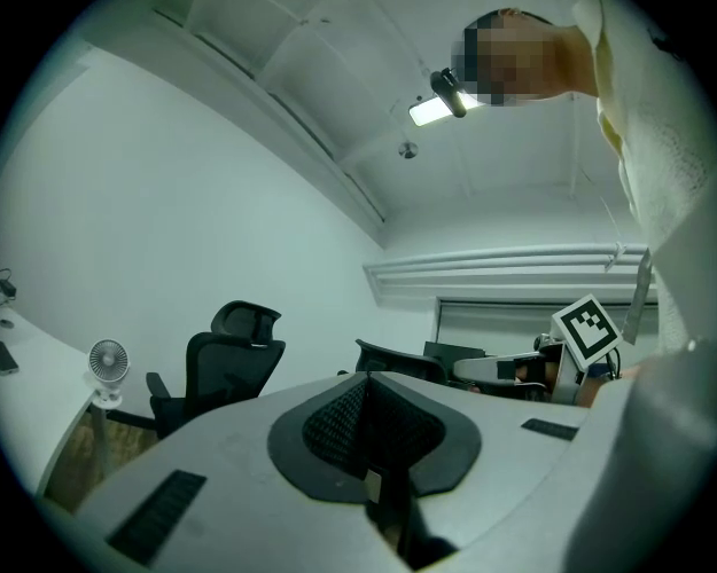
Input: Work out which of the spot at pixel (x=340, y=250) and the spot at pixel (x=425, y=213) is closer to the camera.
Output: The spot at pixel (x=340, y=250) is closer to the camera.
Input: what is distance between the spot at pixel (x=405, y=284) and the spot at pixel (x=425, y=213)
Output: Roughly 1.14 m in a straight line.
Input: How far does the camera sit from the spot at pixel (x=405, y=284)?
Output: That's 2.35 m.
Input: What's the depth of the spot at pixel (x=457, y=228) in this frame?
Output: Estimated at 2.01 m.
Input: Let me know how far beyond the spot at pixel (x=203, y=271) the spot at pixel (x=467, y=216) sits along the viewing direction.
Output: Around 1.00 m deeper.
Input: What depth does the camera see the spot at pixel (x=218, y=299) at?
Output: That's 1.04 m.
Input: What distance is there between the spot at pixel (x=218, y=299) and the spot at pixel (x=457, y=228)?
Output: Estimated: 2.62 m.
